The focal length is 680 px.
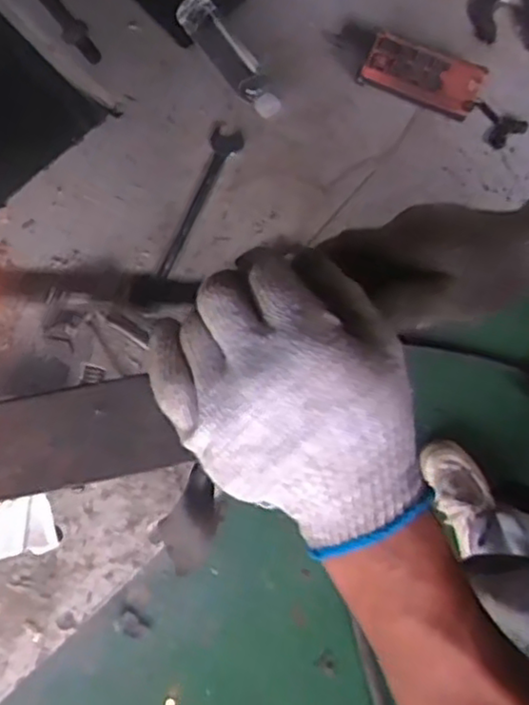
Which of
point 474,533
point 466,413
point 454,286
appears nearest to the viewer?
point 454,286

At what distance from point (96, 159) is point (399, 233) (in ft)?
2.07

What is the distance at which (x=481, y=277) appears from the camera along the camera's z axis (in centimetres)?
43.4

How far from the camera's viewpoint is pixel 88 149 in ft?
3.12

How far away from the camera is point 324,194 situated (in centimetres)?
95.4

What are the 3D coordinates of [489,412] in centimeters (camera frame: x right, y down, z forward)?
(47.9, 12.2, 152.8)

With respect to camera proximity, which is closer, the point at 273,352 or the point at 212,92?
the point at 273,352

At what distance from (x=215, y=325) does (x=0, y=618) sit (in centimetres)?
69.7

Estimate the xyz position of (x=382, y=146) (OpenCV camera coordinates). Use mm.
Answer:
(168, -296, 963)

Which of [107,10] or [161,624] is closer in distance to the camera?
[107,10]

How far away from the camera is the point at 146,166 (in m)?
0.95

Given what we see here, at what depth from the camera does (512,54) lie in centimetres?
97.4

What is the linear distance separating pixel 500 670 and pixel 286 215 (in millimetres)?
710

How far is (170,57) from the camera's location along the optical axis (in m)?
0.98

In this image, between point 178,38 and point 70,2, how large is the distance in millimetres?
166

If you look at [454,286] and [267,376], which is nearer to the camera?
[267,376]

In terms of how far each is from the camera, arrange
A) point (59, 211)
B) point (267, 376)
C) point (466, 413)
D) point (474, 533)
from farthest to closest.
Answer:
1. point (466, 413)
2. point (474, 533)
3. point (59, 211)
4. point (267, 376)

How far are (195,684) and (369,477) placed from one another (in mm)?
1233

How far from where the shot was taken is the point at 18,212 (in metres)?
0.93

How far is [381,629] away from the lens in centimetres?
33.3

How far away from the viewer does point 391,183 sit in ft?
3.13

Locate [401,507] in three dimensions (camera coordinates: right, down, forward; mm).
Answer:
(61, 68, 320)

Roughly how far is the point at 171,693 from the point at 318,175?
1.03m
